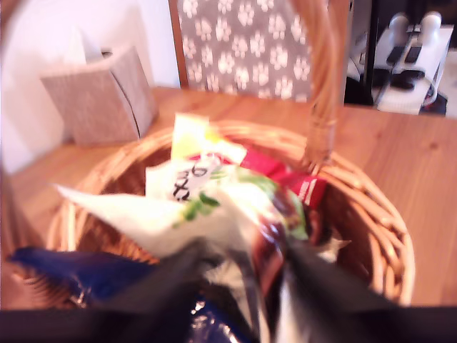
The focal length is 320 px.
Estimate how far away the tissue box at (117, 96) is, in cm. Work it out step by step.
Physical size ~ 13.5 cm
Edges: (60, 113), (148, 88)
Size in the image = sqrt((148 - 60)**2 + (113 - 88)**2) = 91 px
Depth = focal length * physical size / size in the image = 320 * 13.5 / 91 = 47.5 cm
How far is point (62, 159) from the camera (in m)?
0.501
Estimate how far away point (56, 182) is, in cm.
45.3
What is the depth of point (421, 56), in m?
1.347
